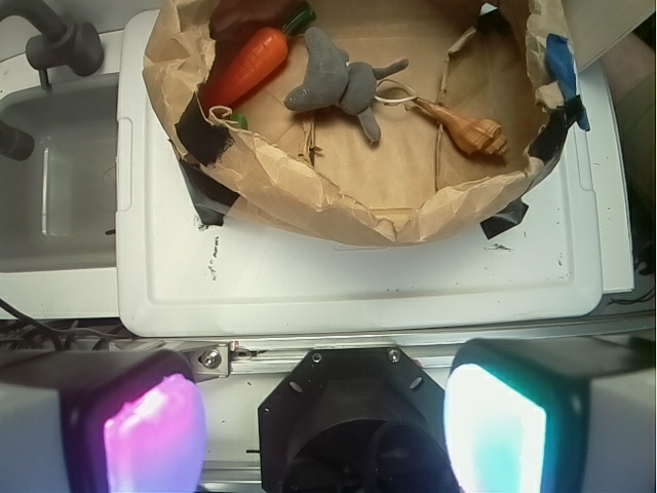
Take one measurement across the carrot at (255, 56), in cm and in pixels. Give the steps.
Actual size ~ 2.8 cm
Opposite edges: (246, 45), (269, 74)
Size in pixels = sqrt((269 - 246)**2 + (74 - 45)**2) = 37 px
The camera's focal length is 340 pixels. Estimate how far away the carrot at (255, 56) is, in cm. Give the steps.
Distance = focal length * actual size / size in pixels = 340 * 2.8 / 37 = 25.7 cm
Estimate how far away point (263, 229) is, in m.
0.279
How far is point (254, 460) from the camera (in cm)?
26.7
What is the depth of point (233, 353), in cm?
27.2
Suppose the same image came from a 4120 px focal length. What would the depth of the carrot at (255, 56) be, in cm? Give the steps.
Distance = focal length * actual size / size in pixels = 4120 * 2.8 / 37 = 311.8 cm
